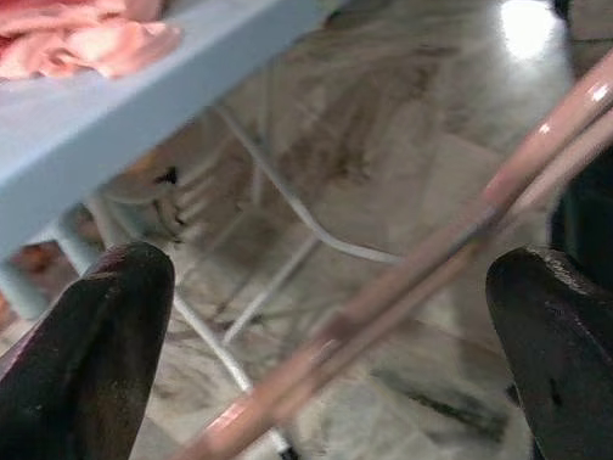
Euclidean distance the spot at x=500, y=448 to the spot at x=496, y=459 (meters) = 0.020
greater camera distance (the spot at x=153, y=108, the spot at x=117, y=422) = spot at x=153, y=108
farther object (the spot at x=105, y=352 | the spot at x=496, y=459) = spot at x=496, y=459
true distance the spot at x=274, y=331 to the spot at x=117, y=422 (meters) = 1.046
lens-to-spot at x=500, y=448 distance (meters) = 0.826
